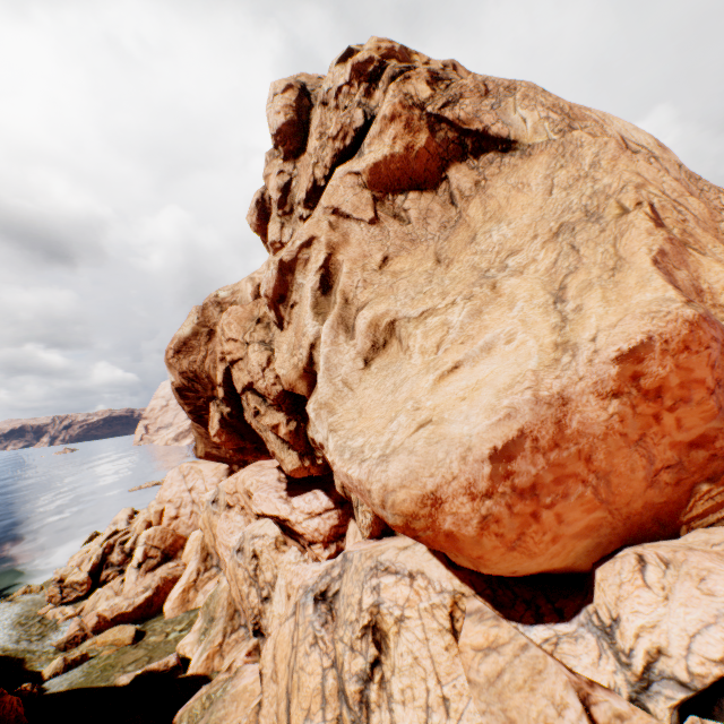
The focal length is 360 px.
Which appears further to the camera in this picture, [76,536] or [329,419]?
[76,536]

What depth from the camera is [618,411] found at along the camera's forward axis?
718 cm

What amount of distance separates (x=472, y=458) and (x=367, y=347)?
439 centimetres

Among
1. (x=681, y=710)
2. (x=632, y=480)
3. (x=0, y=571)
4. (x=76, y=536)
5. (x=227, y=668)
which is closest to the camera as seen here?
(x=681, y=710)

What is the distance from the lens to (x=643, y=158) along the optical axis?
12.4 meters

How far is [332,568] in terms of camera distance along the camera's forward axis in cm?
1130

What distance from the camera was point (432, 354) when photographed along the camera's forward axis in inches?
349

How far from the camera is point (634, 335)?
690 cm

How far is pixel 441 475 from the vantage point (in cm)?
662

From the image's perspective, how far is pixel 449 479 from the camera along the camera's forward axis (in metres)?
6.59

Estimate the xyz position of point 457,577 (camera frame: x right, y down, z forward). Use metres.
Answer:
(2.40, 5.40, 9.08)

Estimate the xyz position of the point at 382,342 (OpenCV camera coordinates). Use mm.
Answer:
(577, -546, 9984)

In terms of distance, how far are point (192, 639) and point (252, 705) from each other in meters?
16.9

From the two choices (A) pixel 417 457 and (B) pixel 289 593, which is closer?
(A) pixel 417 457

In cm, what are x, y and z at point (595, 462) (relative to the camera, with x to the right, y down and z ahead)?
(476, 204, 738)

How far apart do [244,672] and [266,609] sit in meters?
7.64

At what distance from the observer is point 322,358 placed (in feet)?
32.5

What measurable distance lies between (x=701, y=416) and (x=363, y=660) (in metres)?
9.25

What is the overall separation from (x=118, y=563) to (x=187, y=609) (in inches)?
477

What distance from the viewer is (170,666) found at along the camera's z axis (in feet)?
69.6

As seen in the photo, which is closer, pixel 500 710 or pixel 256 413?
pixel 500 710

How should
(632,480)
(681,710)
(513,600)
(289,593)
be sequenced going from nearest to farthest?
1. (681,710)
2. (632,480)
3. (513,600)
4. (289,593)

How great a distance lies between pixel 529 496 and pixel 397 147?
43.4 feet
